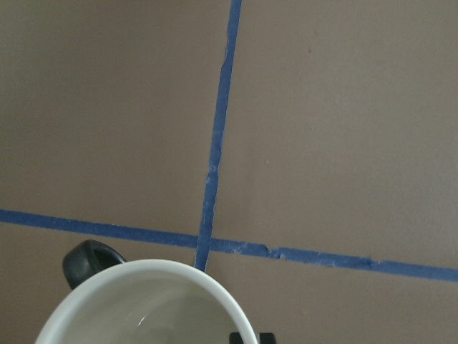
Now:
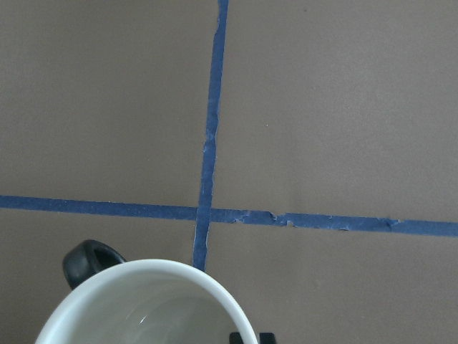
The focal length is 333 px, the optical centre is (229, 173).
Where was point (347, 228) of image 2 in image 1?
[333, 265]
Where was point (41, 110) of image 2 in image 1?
[46, 125]
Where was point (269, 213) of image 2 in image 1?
[264, 246]
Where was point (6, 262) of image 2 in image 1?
[8, 277]
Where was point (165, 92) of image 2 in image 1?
[172, 119]
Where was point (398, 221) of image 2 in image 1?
[378, 261]
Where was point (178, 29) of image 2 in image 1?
[187, 56]
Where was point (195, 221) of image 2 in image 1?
[195, 249]
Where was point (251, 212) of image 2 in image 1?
[248, 244]
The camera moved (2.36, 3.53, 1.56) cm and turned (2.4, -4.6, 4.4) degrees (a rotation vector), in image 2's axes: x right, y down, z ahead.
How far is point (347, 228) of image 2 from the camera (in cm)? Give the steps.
Match in image 1: (333, 265)
Lens distortion: small
Without the rotation = (333, 265) rotated by (-2.4, 4.6, -4.4) degrees = (372, 274)
Shift in y = 274 − 228 = 46 px
Pixels from centre = 274 − 173 = 101 px
Depth = (focal length × move down − pixels from centre × move ahead) ÷ shift = (333 × 3.53 − 101 × 1.56) ÷ 46 = (1175.49 − 157.56) ÷ 46 = 1017.93 ÷ 46 = 22.1 cm
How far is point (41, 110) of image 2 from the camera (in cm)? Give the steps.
Match in image 1: (46, 125)
Lens distortion: small
Without the rotation = (46, 125) rotated by (-2.4, 4.6, -4.4) degrees = (78, 153)
Shift in y = 153 − 110 = 43 px
Pixels from centre = 153 − 173 = -20 px
Depth = (focal length × move down − pixels from centre × move ahead) ÷ shift = (333 × 3.53 − (-20) × 1.56) ÷ 43 = (1175.49 − (-31.2)) ÷ 43 = 1206.69 ÷ 43 = 28.1 cm
